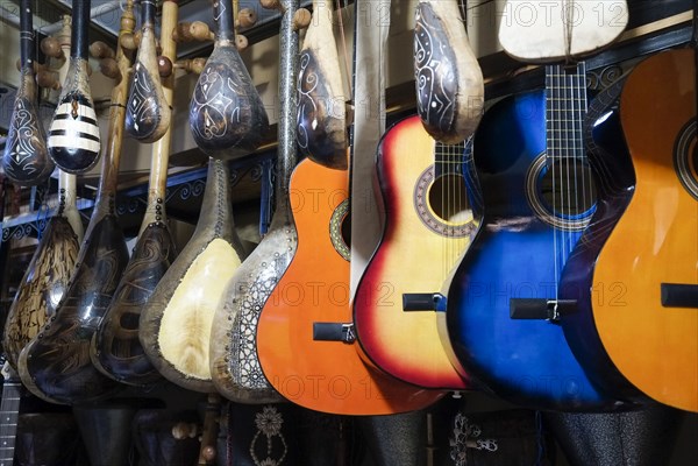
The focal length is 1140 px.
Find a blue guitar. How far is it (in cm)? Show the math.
Location: (526, 249)
Opposite edges: (517, 403), (549, 65)
Apparent size = sqrt((549 - 517)**2 + (403 - 65)**2) = 340 px
Real size ~ 50.5 cm
Distance from the camera = focal length * real size / apparent size = 1140 * 50.5 / 340 = 169.3 cm
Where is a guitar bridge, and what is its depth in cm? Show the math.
Location: (540, 309)
Opposite edges: (510, 310), (576, 308)
Apparent size = sqrt((576 - 510)**2 + (310 - 308)**2) = 66 px
Real size ~ 9.6 cm
Distance from the camera = focal length * real size / apparent size = 1140 * 9.6 / 66 = 165.8 cm
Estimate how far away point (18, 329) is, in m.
2.447
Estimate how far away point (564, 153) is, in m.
1.731
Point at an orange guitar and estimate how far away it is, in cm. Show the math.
Location: (322, 312)
Opposite edges: (299, 163), (339, 412)
Apparent size = sqrt((339 - 299)**2 + (412 - 163)**2) = 252 px
Real size ~ 42.3 cm
Distance from the camera = focal length * real size / apparent size = 1140 * 42.3 / 252 = 191.4 cm
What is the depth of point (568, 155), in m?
1.732
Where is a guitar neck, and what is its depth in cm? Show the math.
Location: (565, 112)
Opposite edges: (564, 160), (565, 66)
Apparent size = sqrt((565 - 564)**2 + (160 - 66)**2) = 94 px
Real size ~ 14.4 cm
Distance from the camera = focal length * real size / apparent size = 1140 * 14.4 / 94 = 174.6 cm
